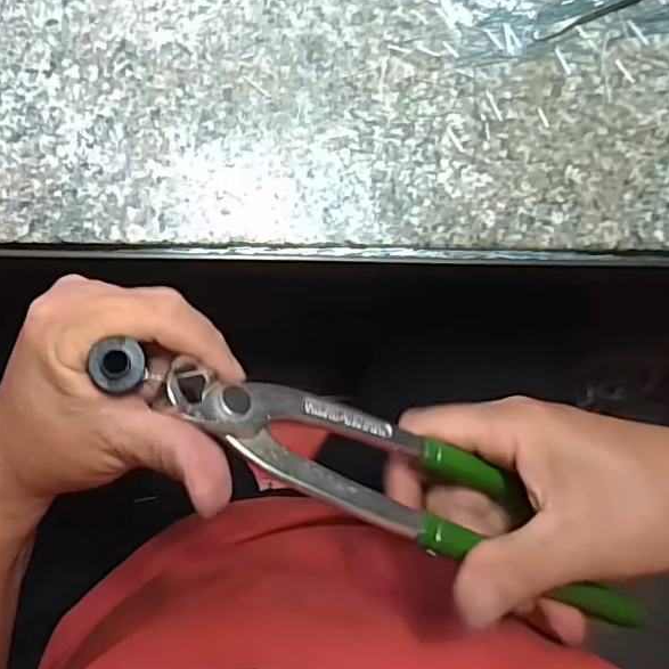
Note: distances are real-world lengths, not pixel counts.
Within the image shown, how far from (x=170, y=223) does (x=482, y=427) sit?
0.164m

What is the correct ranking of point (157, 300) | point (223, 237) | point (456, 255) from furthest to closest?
1. point (456, 255)
2. point (223, 237)
3. point (157, 300)

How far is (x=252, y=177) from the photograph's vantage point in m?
0.305

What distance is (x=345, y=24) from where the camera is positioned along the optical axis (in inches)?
12.81

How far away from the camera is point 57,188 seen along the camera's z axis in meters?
0.283

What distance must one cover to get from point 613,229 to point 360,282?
0.649 meters

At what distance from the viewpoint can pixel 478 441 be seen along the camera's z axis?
0.256 m

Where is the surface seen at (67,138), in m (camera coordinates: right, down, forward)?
(-0.131, -0.095, 0.287)

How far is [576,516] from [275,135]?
208 mm

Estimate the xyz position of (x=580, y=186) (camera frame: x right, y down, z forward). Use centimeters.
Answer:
(11.7, -7.5, 34.2)

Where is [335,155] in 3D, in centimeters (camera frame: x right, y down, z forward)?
(-0.3, -8.9, 31.6)

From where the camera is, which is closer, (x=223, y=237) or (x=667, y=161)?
(x=223, y=237)

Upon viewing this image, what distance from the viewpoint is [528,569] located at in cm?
23.0

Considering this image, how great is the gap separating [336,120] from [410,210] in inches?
2.28

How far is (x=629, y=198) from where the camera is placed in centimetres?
34.8

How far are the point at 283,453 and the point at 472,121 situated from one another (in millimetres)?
204

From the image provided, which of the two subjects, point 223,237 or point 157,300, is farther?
point 223,237

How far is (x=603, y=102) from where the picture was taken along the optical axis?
351mm

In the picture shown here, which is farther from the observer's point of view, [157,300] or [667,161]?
[667,161]

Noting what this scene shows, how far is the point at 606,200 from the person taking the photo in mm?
345

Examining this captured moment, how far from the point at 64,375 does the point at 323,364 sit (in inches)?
32.34

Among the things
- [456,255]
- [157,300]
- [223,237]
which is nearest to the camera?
[157,300]

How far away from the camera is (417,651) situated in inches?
9.96
